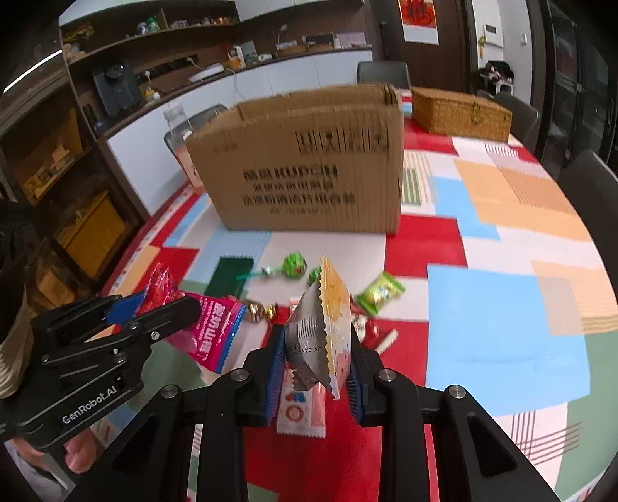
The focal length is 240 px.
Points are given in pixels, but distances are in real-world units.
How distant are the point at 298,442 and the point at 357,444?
1.85 inches

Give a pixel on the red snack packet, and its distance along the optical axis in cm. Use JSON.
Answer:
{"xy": [209, 332], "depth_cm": 13.8}

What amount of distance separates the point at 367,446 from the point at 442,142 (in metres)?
0.55

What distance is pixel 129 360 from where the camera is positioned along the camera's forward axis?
0.261ft

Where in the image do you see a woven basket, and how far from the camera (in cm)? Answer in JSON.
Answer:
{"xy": [462, 114], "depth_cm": 38.9}

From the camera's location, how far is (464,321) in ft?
0.61

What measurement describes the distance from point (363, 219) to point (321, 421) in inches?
8.09

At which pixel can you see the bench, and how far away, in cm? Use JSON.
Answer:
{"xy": [502, 328], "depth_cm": 17.1}

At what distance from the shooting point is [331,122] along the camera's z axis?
17.4 centimetres

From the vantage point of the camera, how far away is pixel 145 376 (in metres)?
0.20

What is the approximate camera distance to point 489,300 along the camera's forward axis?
193 mm

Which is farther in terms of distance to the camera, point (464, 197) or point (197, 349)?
point (464, 197)

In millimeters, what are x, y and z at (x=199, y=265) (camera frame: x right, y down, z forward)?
(-154, 0, 300)

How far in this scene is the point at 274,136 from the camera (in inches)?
7.72

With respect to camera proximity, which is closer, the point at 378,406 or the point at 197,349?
the point at 378,406

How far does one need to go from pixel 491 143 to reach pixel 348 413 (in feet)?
2.05

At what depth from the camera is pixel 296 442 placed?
15.1 cm

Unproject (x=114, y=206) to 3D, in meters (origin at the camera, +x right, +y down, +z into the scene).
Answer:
(-0.995, -0.301, 0.855)

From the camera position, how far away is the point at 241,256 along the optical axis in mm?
293

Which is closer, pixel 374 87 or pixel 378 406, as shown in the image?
pixel 378 406

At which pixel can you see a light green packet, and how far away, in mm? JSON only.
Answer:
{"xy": [381, 292], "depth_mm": 212}
